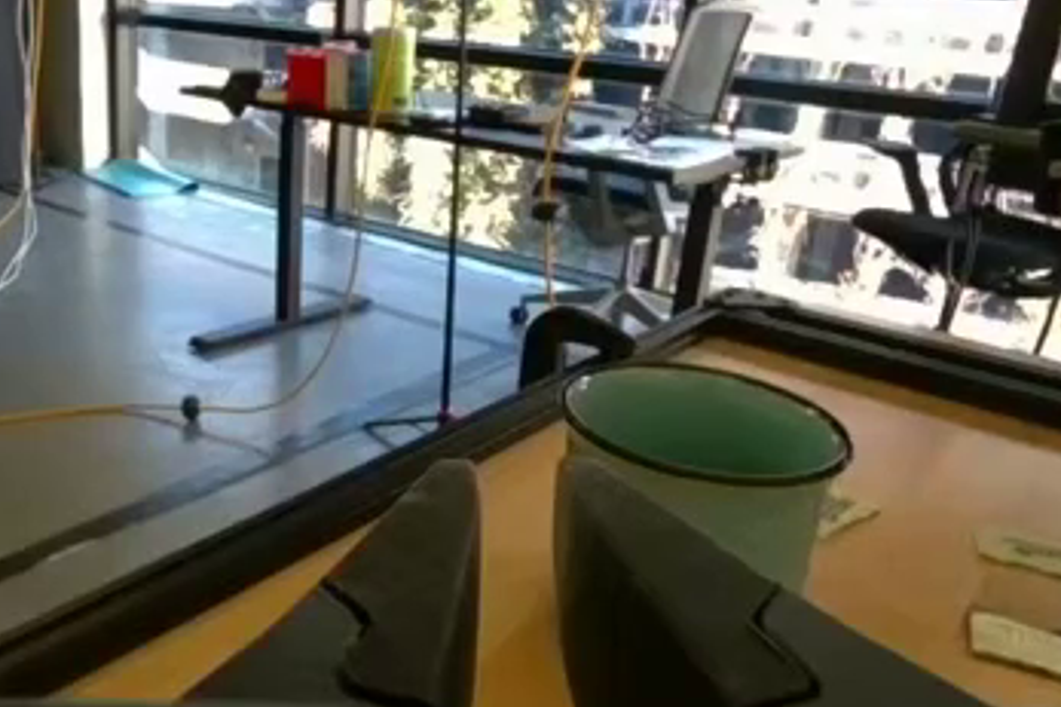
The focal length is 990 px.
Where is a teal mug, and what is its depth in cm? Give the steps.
Pixel: (680, 426)
Opposite edges: (572, 381), (820, 505)
Size in the image = √((820 − 572)² + (505 − 381)²) = 277 px
Physical size ≈ 10.7 cm
Depth = focal length × physical size / size in the image = 990 × 10.7 / 277 = 38.2 cm
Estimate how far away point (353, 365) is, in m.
3.03
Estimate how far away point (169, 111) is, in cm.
482.3
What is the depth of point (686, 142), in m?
2.37
